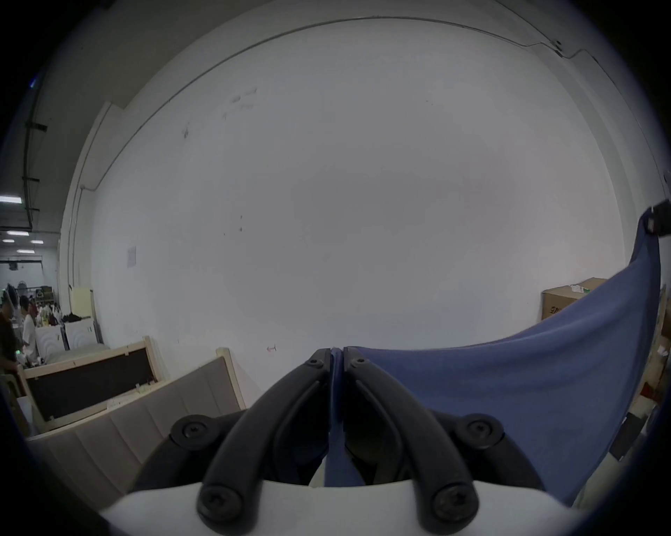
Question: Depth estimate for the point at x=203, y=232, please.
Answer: 87.9 cm

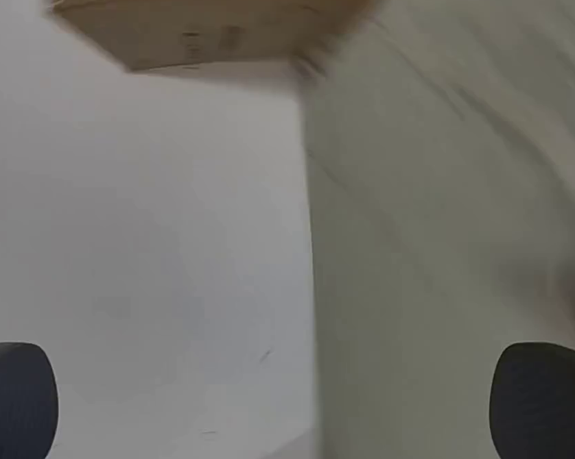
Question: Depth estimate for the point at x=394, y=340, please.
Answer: 65.2 cm

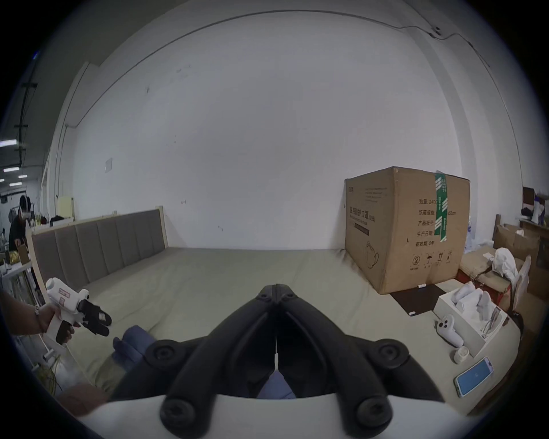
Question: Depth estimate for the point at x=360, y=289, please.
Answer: 57.7 cm

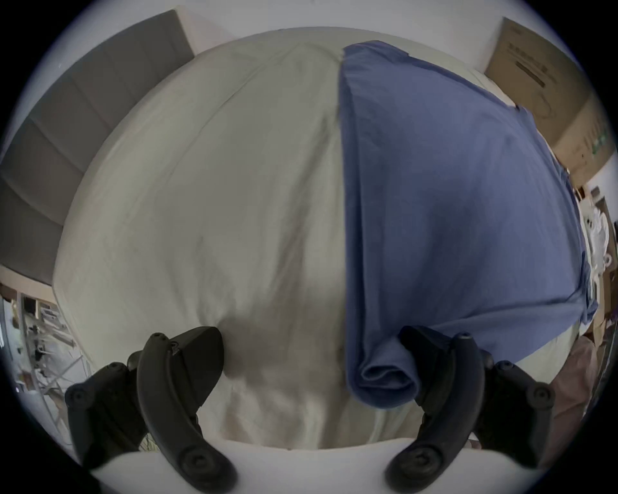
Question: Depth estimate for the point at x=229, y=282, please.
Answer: 9.2 cm

